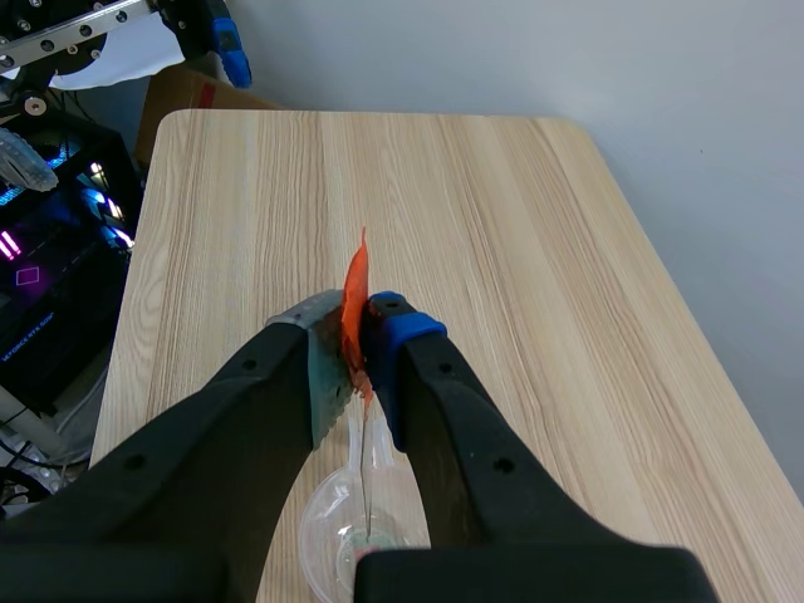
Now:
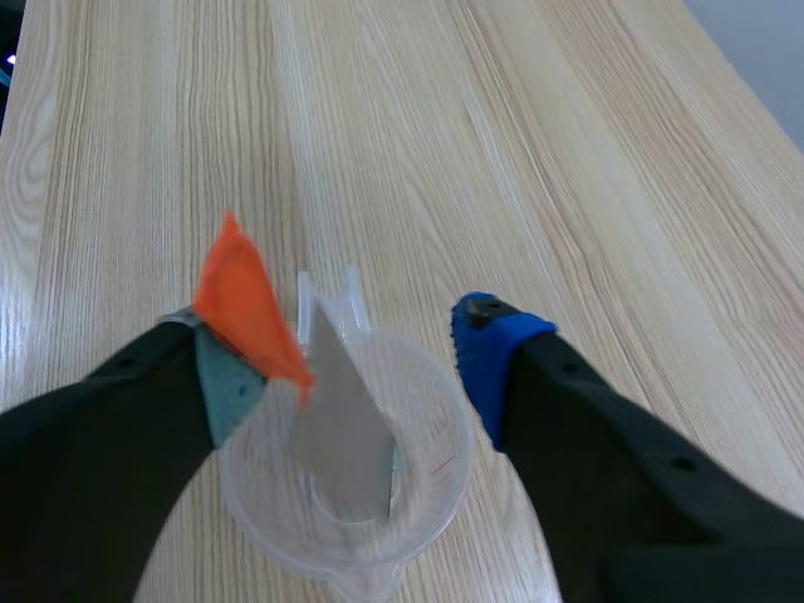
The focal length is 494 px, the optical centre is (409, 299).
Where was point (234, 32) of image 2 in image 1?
[299, 204]
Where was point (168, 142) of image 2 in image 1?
[248, 291]
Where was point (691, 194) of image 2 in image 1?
[623, 364]
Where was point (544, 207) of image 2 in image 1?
[515, 367]
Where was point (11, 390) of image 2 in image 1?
hidden
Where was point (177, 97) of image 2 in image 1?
[256, 254]
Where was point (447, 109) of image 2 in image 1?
[452, 282]
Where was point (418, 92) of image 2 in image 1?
[431, 266]
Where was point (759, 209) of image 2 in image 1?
[671, 380]
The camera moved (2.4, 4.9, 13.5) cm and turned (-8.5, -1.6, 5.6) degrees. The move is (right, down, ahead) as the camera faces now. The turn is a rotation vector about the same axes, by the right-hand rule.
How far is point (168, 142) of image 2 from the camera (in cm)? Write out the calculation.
Same point in image 1: (248, 291)
Lens distortion: small
Without the rotation = (248, 291) rotated by (8.5, 1.6, -5.6) degrees = (258, 233)
Disparity in y = 233 − 142 = 91 px
Pixels from centre = 233 − 299 = -66 px
Depth = (focal length × move down − pixels from centre × move ahead) ÷ disparity = (494 × 4.9 − (-66) × 13.5) ÷ 91 = (2420.6 − (-891)) ÷ 91 = 3311.6 ÷ 91 = 36.4 cm
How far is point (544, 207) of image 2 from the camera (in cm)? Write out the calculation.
Same point in image 1: (515, 367)
Lens distortion: small
Without the rotation = (515, 367) rotated by (8.5, 1.6, -5.6) degrees = (531, 282)
Disparity in y = 282 − 207 = 75 px
Pixels from centre = 282 − 299 = -17 px
Depth = (focal length × move down − pixels from centre × move ahead) ÷ disparity = (494 × 4.9 − (-17) × 13.5) ÷ 75 = (2420.6 − (-229.5)) ÷ 75 = 2650.1 ÷ 75 = 35.3 cm
